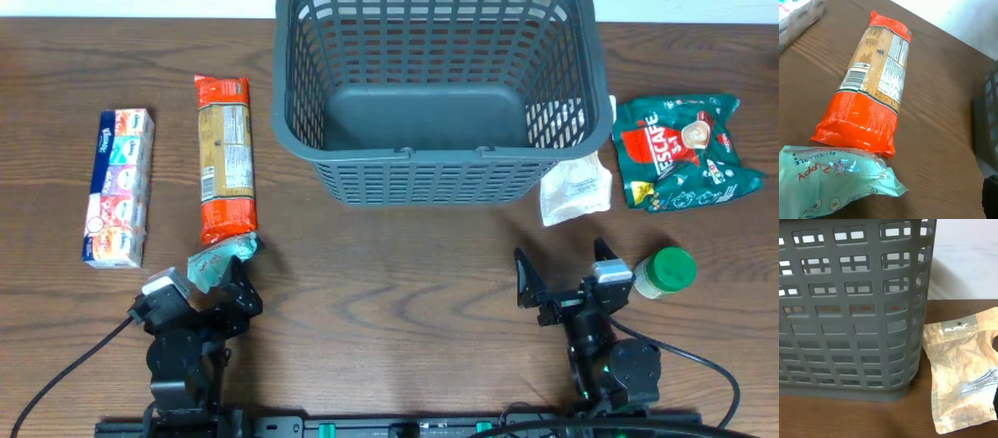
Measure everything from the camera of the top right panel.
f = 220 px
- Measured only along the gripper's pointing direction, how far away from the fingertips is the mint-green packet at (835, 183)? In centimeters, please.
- I'd say 6.5 cm.
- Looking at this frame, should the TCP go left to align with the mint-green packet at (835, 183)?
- Yes.
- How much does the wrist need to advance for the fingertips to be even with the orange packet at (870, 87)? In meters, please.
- That'd be 0.193 m.
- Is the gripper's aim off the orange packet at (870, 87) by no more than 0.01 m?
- No.
